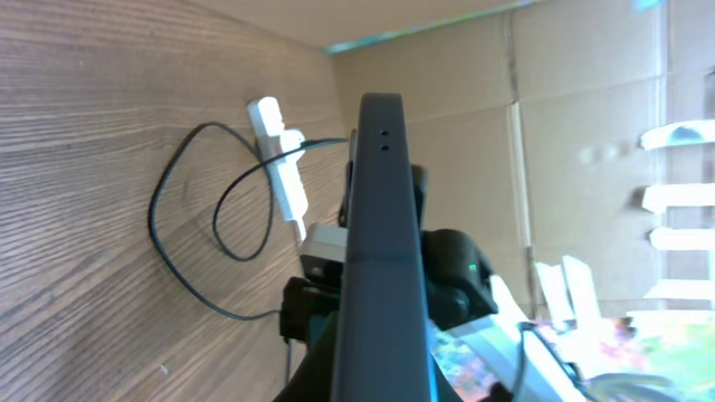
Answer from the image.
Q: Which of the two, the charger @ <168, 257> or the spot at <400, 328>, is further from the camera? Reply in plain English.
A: The charger @ <168, 257>, it's more distant.
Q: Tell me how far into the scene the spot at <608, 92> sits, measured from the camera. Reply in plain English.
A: It's about 32.4 inches away.
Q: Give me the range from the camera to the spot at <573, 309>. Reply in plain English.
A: 38.7 inches or so.
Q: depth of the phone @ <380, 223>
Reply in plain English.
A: I'd estimate 3.0 inches.
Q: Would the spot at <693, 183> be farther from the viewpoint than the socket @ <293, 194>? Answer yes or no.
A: yes
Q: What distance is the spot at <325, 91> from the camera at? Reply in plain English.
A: I'd estimate 35.4 inches.
